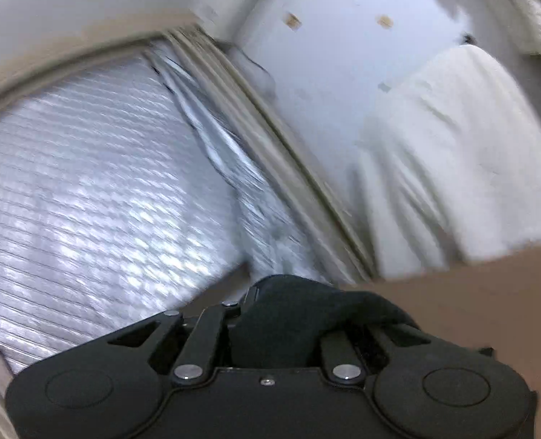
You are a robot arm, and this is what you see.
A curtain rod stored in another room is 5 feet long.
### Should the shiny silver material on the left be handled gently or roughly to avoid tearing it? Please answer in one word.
Gently

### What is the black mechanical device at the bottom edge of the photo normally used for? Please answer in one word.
Gripping

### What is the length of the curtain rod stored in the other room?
The curtain rod is 5 feet long.

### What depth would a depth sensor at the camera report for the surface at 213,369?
5.8cm

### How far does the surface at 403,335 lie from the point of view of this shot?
7.4cm

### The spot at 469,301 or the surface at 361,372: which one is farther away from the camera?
The spot at 469,301

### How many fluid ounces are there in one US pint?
16 fluid ounces

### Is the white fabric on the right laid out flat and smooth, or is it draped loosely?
The white fabric is draped loosely.

